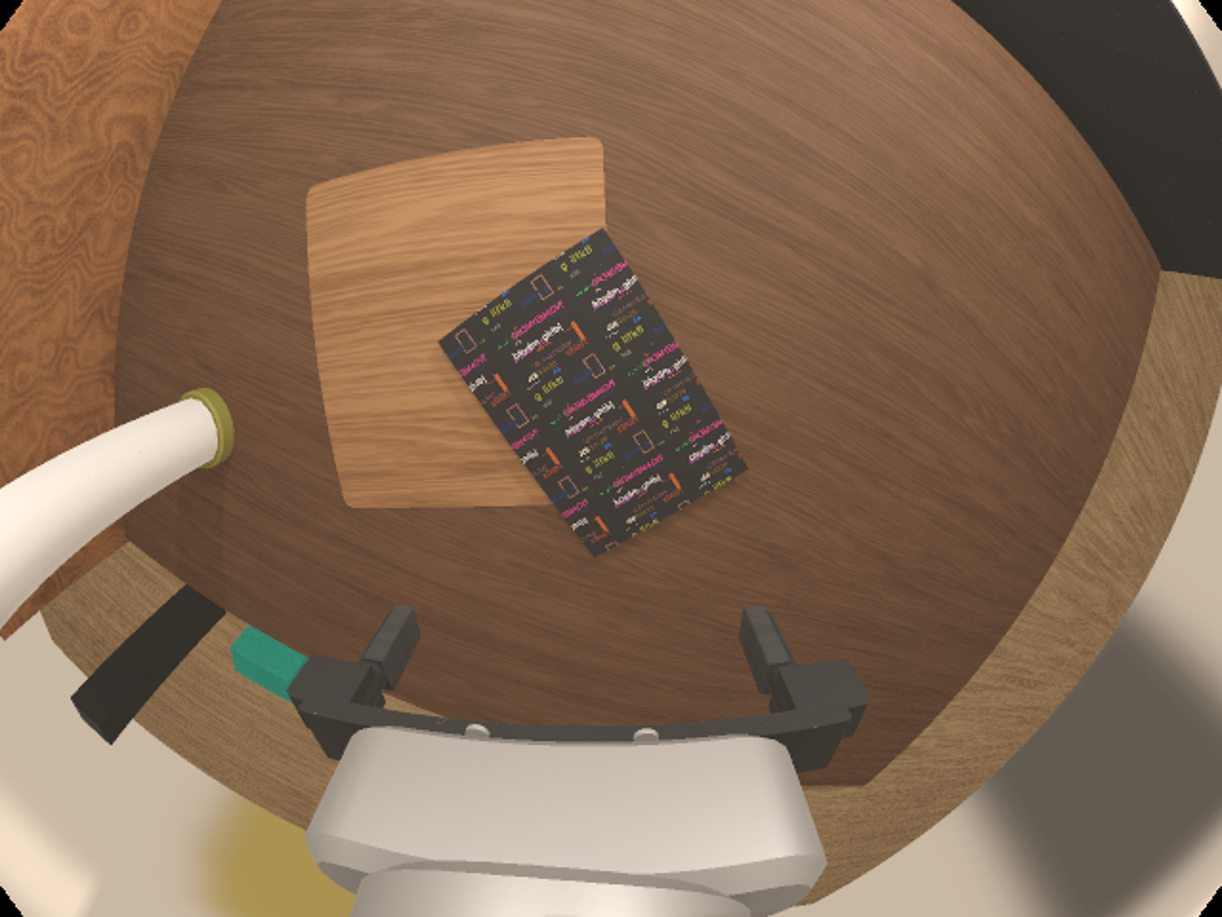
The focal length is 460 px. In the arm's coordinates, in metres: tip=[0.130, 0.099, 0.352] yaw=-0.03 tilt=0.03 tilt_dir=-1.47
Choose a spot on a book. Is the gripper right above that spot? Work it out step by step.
Book: pixel (594, 394)
Going straight down, the gripper lands at: (593, 413)
Error right in the image ≈ 0.002 m
Error up in the image ≈ 0.016 m
Image right, in the arm's axes = (cos(yaw), sin(yaw)) = (cos(-0.03), sin(-0.03)) = (1.000, -0.030)
Image up, in the arm's axes = (-sin(yaw), cos(yaw)) = (0.030, 1.000)
Move = error right × image right + error up × image up = 0.002 × (1.000, -0.030) + 0.016 × (0.030, 1.000) = (0.002, 0.016) m
New position = tip + move = (0.130, 0.099) + (0.002, 0.016) = (0.132, 0.115) m
Distance to move = √(0.002² + 0.016²) = 0.016 m
Lined up (within 0.02 m)? 0.016 < 0.02, so yes
